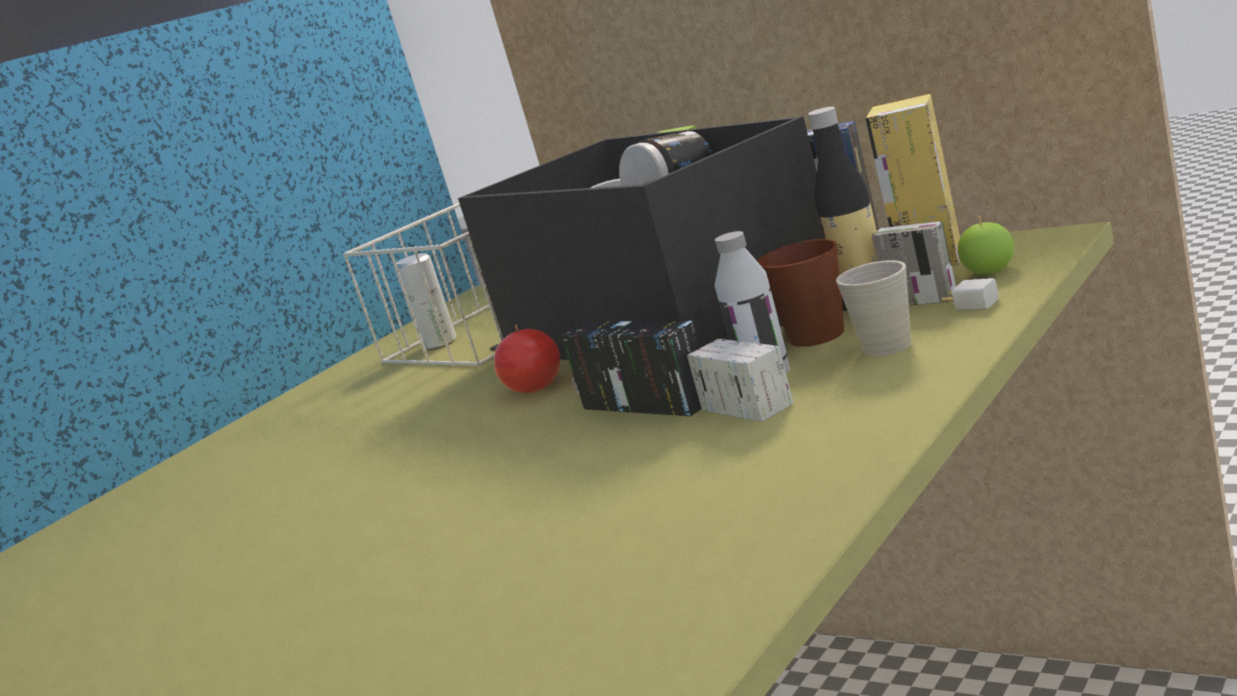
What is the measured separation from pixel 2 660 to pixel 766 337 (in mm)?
803

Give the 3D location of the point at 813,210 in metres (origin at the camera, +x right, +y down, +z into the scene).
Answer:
(0.233, -0.164, 1.495)

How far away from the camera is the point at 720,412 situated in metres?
1.259

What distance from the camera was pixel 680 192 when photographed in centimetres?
136.3

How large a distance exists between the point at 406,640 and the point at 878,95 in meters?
1.235

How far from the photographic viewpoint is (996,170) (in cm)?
184.6

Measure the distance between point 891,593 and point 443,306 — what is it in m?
1.010

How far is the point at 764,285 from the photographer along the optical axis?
4.232 ft

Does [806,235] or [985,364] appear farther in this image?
[806,235]

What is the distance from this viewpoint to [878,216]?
6.501ft

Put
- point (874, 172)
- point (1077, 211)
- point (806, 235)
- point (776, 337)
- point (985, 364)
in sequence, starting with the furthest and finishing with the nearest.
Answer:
point (874, 172), point (1077, 211), point (806, 235), point (776, 337), point (985, 364)

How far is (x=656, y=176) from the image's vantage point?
1530 millimetres

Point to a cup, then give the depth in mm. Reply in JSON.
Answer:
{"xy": [878, 306], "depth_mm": 1263}

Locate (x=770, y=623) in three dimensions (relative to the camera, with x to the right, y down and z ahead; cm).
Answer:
(10.5, 19.0, 86.4)

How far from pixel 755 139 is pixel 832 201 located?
0.114m

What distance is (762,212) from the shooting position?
1443 millimetres

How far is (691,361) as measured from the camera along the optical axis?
1265 millimetres

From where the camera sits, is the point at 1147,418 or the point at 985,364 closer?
the point at 985,364
